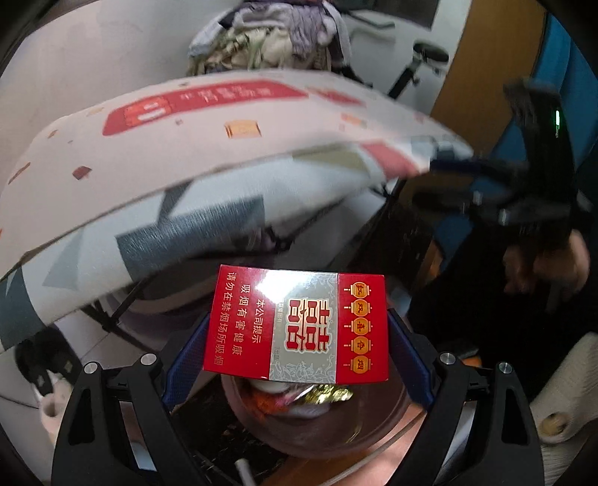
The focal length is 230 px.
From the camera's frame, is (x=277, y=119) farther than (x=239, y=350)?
Yes

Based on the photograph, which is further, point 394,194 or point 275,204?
point 394,194

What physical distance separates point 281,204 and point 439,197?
0.121 metres

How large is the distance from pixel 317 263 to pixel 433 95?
126.7cm

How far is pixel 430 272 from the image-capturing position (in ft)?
2.683

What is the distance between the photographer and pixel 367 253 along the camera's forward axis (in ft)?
2.703

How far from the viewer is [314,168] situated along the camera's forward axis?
214 millimetres

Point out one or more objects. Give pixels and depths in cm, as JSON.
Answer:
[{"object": "brown round trash bin", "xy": [373, 430], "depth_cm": 20.7}]

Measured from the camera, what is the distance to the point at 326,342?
98 millimetres

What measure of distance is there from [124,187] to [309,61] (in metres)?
1.012

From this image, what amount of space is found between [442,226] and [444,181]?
20.5cm

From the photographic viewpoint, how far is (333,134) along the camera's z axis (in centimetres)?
26.9

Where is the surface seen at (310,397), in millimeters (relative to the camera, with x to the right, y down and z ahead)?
(24, 265, 348)

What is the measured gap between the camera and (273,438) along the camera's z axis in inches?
7.25

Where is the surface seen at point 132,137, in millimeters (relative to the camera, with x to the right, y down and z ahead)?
(-209, -141, 210)

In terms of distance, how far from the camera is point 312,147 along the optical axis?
23.5cm

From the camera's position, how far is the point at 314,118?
295 millimetres

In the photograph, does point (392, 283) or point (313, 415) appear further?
point (392, 283)
